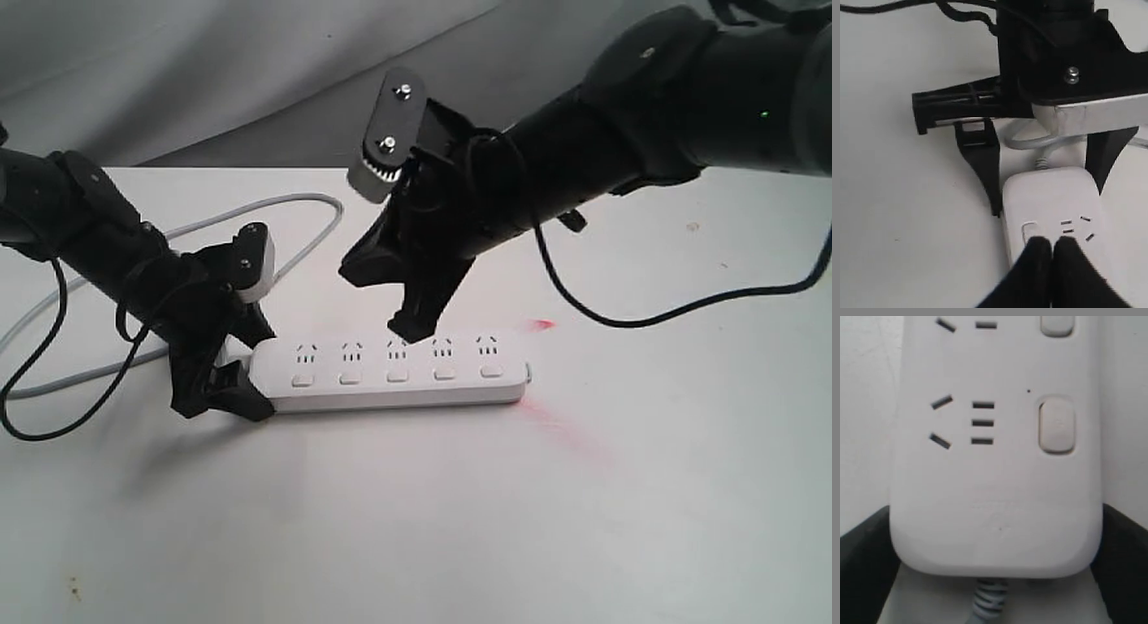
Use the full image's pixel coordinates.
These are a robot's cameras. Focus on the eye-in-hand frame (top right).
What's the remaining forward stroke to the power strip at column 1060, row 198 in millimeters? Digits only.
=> 175
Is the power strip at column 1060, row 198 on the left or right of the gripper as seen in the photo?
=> right
